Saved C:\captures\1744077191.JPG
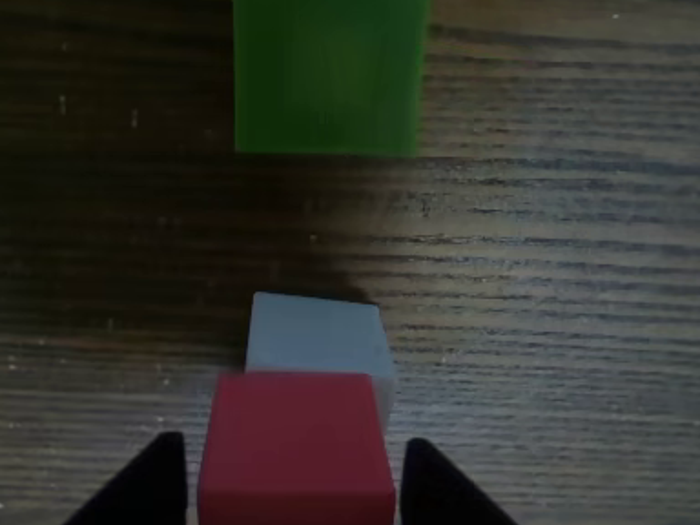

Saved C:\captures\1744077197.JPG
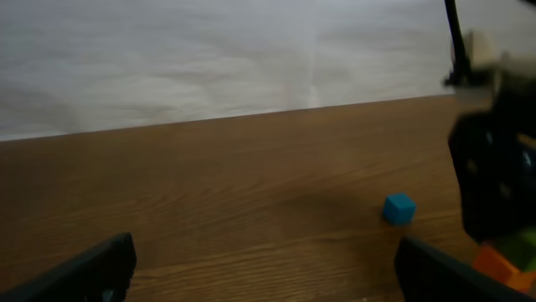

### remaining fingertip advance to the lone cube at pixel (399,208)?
200 mm

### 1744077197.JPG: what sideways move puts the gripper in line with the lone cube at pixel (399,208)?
153 mm to the right

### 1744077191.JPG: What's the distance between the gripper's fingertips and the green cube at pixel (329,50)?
66 mm

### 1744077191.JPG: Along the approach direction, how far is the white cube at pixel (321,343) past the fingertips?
16 mm

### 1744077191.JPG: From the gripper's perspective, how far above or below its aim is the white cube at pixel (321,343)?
15 mm up

